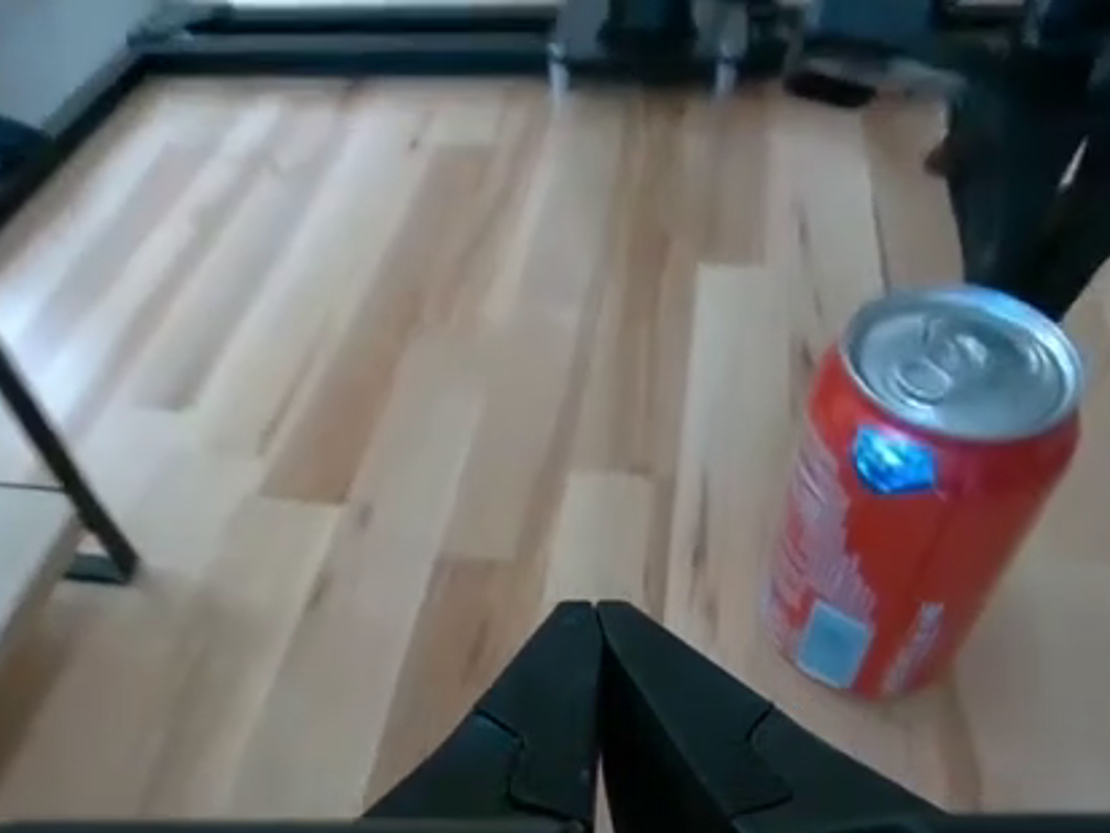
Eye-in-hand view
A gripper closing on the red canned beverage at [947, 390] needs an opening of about 59 millimeters.
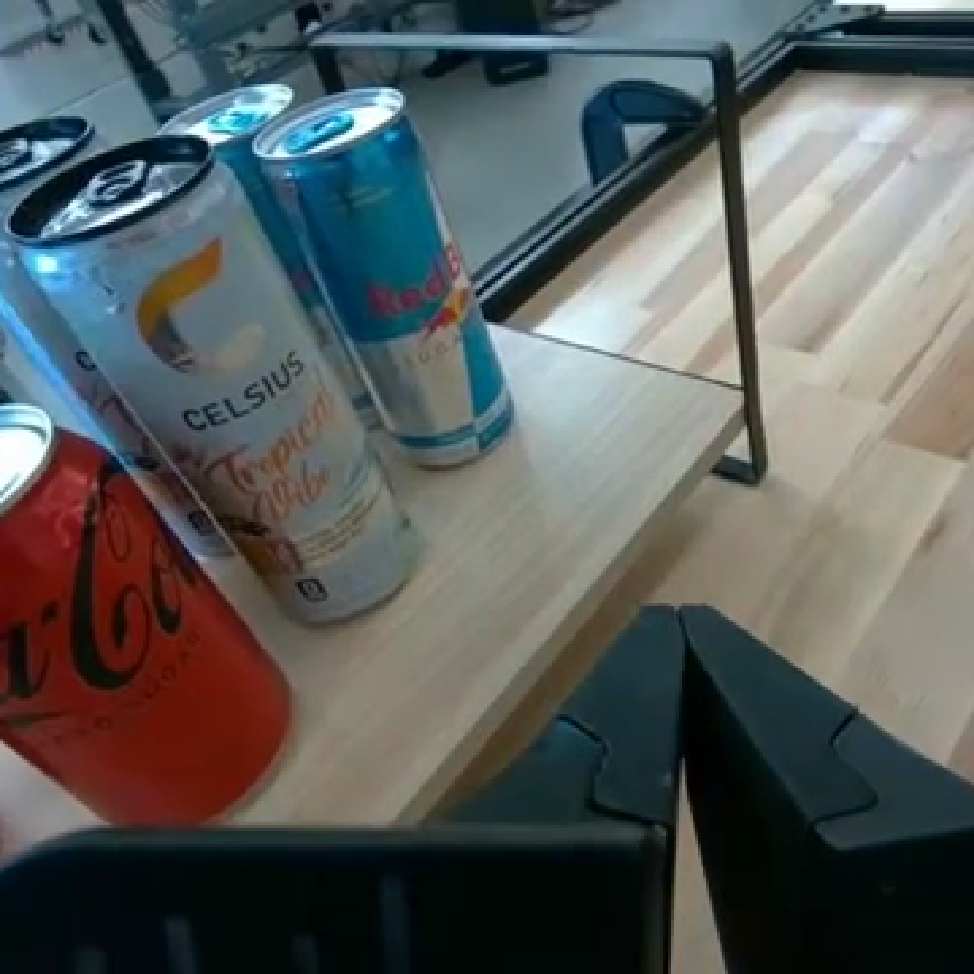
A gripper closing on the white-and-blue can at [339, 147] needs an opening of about 48 millimeters.
